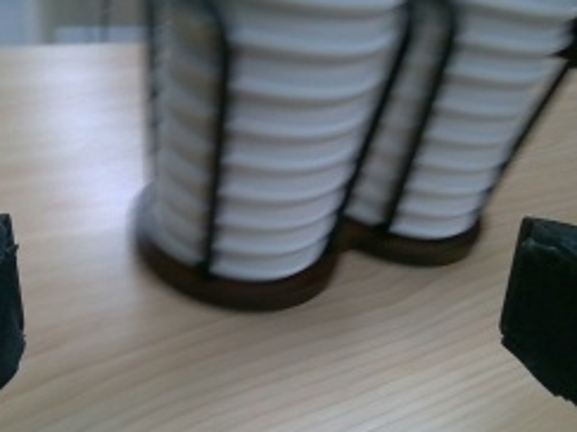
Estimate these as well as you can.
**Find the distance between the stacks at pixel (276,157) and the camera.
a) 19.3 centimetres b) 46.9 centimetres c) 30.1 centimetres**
a)

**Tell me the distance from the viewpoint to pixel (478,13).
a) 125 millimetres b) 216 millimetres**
b)

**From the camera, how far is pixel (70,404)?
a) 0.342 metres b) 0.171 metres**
b)

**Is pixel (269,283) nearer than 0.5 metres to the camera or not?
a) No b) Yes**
b)

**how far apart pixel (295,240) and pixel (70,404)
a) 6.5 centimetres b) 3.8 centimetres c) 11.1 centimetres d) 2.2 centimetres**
c)

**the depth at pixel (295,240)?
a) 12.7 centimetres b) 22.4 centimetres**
b)

